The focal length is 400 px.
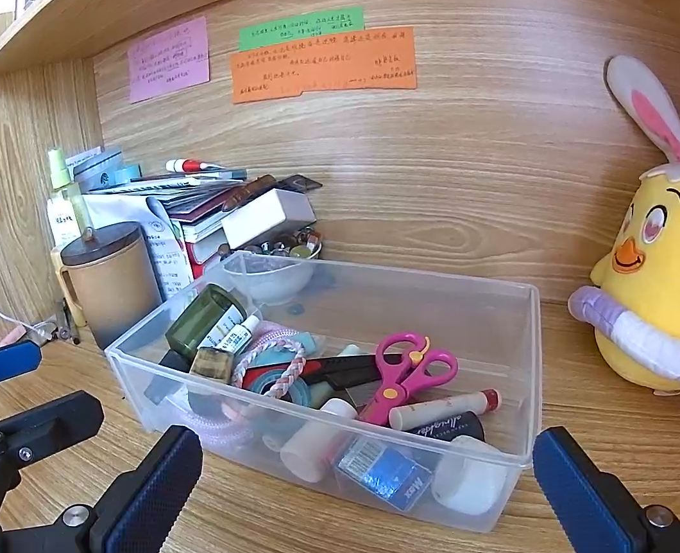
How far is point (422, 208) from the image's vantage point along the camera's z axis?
39.5 cm

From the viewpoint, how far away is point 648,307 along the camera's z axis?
20.2 centimetres

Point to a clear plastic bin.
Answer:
(529,344)

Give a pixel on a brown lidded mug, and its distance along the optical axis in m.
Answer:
(107, 274), 0.325 m

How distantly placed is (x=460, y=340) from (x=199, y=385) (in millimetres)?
202

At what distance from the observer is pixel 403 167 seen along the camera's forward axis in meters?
0.386

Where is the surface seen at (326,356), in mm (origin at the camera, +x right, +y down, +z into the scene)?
(-11, 67, 330)

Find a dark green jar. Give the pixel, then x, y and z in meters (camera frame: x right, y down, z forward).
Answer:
(203, 323), at (-0.097, 0.031, 0.267)

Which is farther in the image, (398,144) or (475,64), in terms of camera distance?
(398,144)

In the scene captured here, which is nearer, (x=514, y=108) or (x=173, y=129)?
(x=514, y=108)

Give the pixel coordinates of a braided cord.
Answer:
(270,371)

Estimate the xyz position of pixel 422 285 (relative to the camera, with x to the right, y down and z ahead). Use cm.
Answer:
(6.2, 0.6, 29.4)

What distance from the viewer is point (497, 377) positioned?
0.928 ft

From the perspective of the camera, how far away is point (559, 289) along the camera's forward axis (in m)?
0.369

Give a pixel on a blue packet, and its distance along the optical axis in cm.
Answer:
(382,474), 17.4 cm

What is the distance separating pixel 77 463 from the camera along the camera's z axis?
0.231 m

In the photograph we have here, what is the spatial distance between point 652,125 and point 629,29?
3.89 inches

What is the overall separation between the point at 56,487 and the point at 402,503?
0.823 feet

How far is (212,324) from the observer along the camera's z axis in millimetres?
268

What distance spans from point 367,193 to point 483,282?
0.594 feet

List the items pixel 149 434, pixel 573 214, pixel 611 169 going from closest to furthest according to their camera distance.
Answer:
1. pixel 149 434
2. pixel 611 169
3. pixel 573 214

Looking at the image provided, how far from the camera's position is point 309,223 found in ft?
1.422
